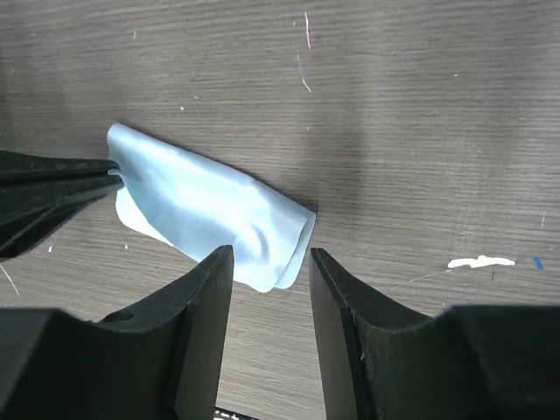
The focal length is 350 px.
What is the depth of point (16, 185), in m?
0.17
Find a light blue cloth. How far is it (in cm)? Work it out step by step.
Location: (184, 199)
Edge pixels: (120, 167), (303, 258)
Size in the image = sqrt((303 - 120)^2 + (258 - 167)^2) = 204 px
Physical size: about 13.3 cm
Distance = focal length * physical size / size in the image = 350 * 13.3 / 204 = 22.8 cm
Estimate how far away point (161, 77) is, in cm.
20.7
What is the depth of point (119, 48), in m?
0.21
